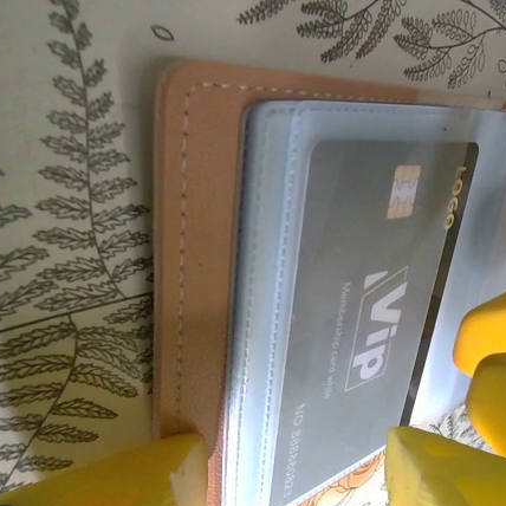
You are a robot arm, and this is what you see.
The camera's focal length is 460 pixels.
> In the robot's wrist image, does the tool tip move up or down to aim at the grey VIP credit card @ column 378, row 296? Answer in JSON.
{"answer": "up"}
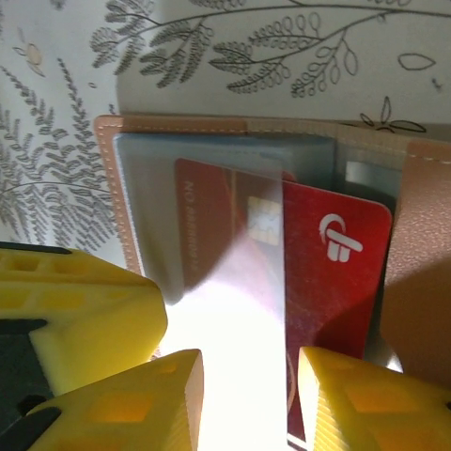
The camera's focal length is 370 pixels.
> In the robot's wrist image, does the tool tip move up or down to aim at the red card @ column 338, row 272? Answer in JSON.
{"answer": "up"}
